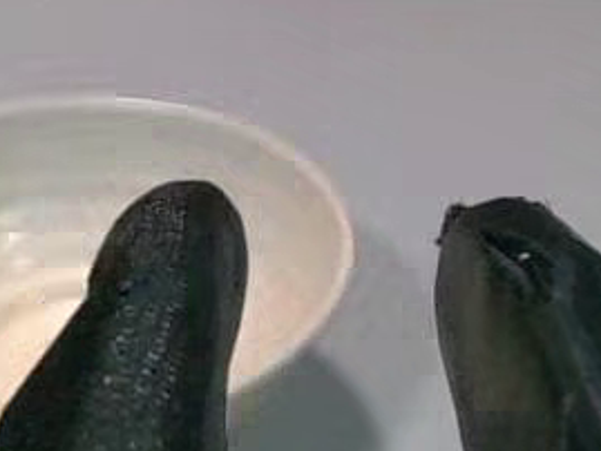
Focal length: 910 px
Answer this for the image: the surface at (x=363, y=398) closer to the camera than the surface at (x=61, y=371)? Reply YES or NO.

NO

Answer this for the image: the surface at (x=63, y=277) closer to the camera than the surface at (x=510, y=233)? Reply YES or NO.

NO

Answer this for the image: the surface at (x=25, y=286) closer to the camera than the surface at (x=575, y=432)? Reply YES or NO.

NO

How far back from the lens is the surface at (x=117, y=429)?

6.3 centimetres

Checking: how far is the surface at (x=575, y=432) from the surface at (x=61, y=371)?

3.8 centimetres

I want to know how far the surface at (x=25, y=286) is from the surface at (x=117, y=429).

23.4 centimetres

